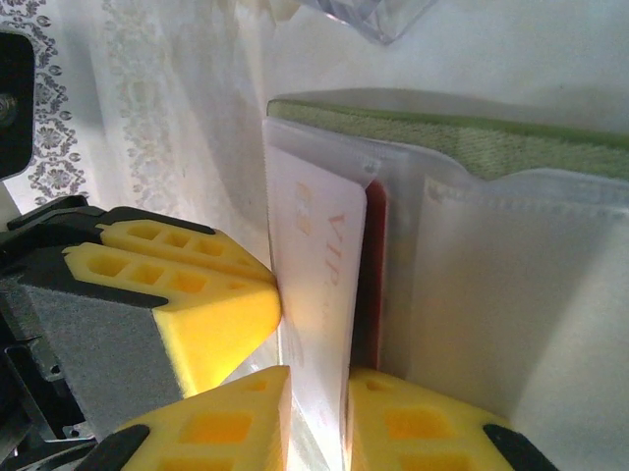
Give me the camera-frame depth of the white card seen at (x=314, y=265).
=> 9.5cm
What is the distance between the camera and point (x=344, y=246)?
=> 8.0cm
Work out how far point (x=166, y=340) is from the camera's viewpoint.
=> 10.3cm
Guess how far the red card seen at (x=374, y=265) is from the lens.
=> 8.9cm
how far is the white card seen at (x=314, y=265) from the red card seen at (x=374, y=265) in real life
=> 1.5cm
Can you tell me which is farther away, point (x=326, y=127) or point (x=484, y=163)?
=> Point (x=326, y=127)
